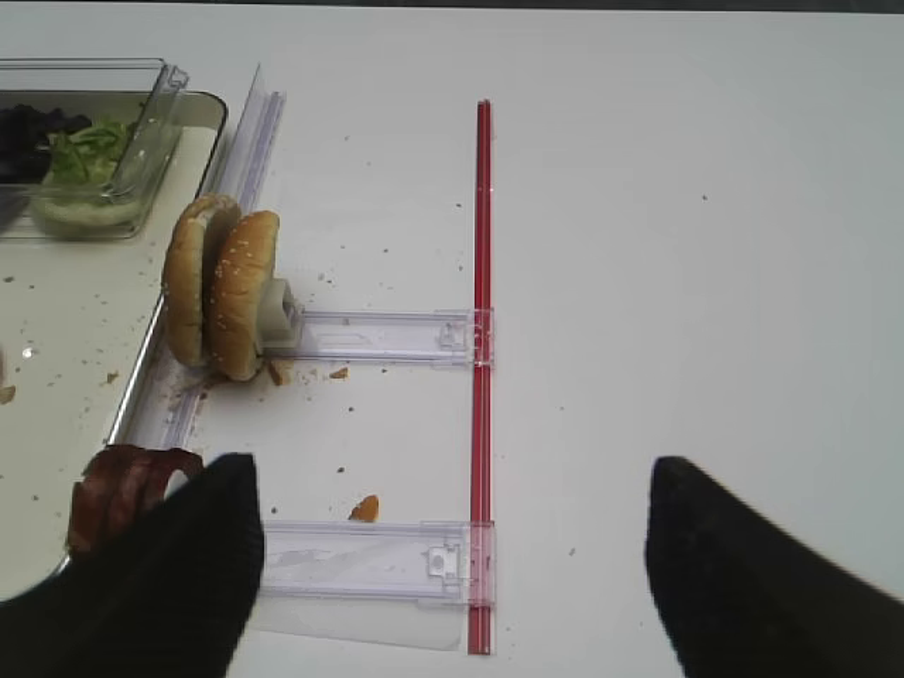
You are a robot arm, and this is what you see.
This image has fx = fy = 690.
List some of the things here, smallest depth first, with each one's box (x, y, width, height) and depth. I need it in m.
1. red strip: [468, 100, 24, 555]; 0.312 m
2. clear plastic rail: [260, 521, 234, 86]; 0.332 m
3. clear plastic rail: [264, 309, 229, 58]; 0.412 m
4. beige tray: [0, 93, 226, 506]; 0.417 m
5. clear plastic container: [0, 59, 188, 180]; 0.463 m
6. green lettuce: [48, 121, 82, 64]; 0.474 m
7. clear plastic rail: [218, 65, 67, 148]; 0.496 m

